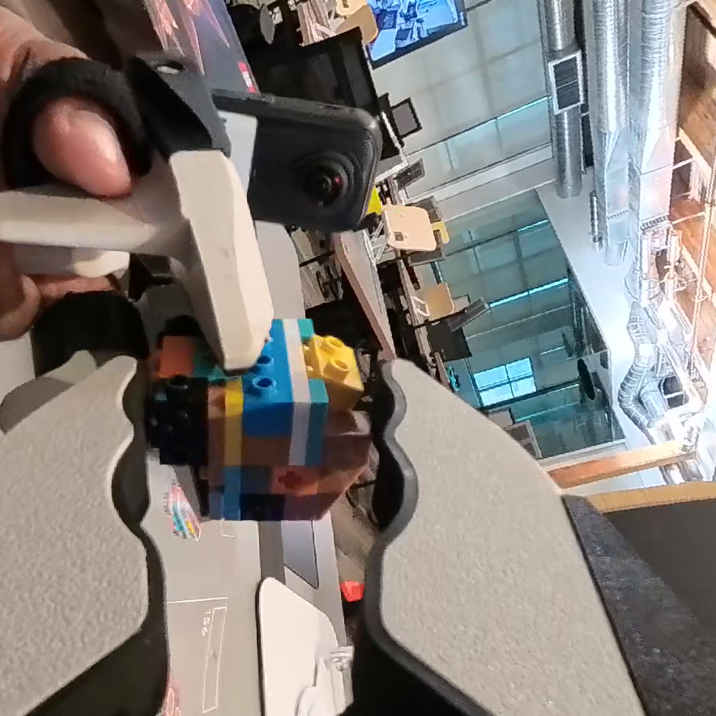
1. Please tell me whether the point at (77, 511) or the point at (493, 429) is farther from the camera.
The farther one is the point at (493, 429).
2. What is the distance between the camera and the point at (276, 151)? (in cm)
25 cm or so.
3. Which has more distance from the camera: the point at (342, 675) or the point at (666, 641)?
It's the point at (342, 675).
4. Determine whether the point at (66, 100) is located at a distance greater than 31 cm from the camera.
no
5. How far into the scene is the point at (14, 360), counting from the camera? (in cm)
Looks like 28 cm.
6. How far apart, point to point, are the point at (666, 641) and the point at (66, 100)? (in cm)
I'd say 15 cm.
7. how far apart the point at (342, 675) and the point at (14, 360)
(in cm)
The distance is about 42 cm.
